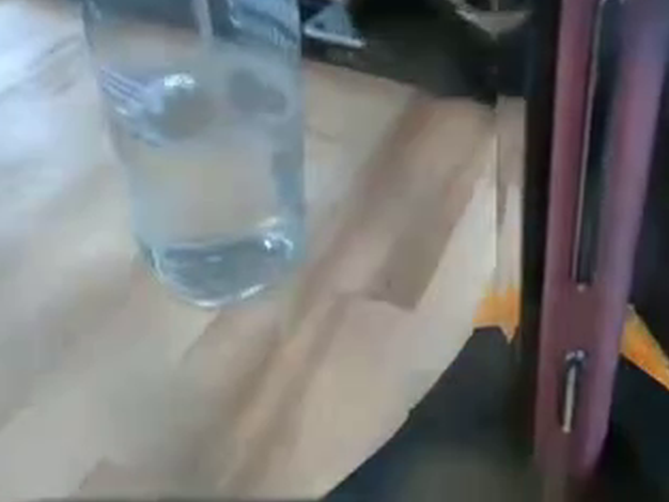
Which sits closer to the camera, the point at [563, 80] or the point at [26, 409], in this frame?
The point at [563, 80]
Is the phone at [584, 178] less than 0.13 metres away from where the picture was taken?
Yes
Let me know the depth of the point at [11, 97]. Answer in m. Round it.
0.53 metres
Which is at a greater distance from the camera, the point at [646, 1] or the point at [375, 178]?
The point at [375, 178]
How much distance separates the camera from the point at [296, 419], in m? Round it.
0.32 metres
Guess how far the point at [131, 174] is from the lens. Answer in m. Round it.
0.34 metres
